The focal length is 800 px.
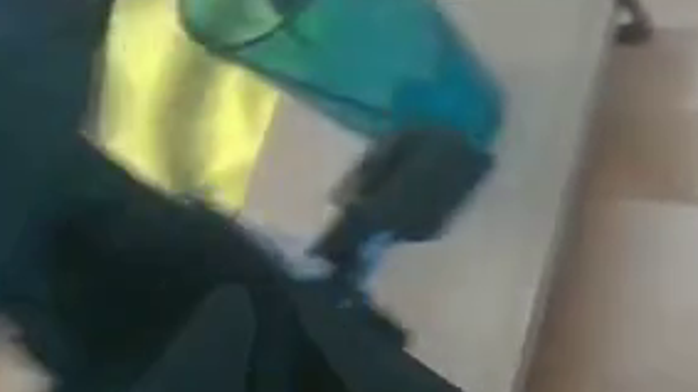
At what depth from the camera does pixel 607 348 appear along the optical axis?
394 millimetres

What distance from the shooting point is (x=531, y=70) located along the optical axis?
1.388 feet

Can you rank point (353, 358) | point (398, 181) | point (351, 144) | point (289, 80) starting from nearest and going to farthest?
point (353, 358) < point (398, 181) < point (289, 80) < point (351, 144)

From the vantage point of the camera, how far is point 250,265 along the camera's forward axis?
16.3 cm

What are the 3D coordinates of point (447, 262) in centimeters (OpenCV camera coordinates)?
(4.6, 3.2, 40.7)

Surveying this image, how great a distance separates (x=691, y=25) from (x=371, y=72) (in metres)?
0.182

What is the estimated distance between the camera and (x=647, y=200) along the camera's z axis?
0.411m

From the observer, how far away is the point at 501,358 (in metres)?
0.373

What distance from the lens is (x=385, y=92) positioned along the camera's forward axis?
0.366 meters

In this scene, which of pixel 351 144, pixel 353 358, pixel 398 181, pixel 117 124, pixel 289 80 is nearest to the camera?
pixel 353 358

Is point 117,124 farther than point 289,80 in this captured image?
Yes

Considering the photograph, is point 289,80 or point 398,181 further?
point 289,80

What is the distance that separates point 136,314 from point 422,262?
26.9 centimetres

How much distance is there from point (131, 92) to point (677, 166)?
0.432 metres

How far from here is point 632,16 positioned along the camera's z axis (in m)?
0.447

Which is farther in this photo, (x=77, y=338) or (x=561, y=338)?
(x=561, y=338)

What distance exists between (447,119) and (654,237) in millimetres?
110

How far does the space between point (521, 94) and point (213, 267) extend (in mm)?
292

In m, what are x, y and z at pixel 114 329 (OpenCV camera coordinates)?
(-0.048, 0.027, 0.158)

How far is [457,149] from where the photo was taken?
0.224 m

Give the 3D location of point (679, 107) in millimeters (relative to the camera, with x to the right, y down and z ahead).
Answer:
(157, -43, 420)

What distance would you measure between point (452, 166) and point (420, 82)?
0.156 m

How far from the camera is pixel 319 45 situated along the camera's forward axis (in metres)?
0.330
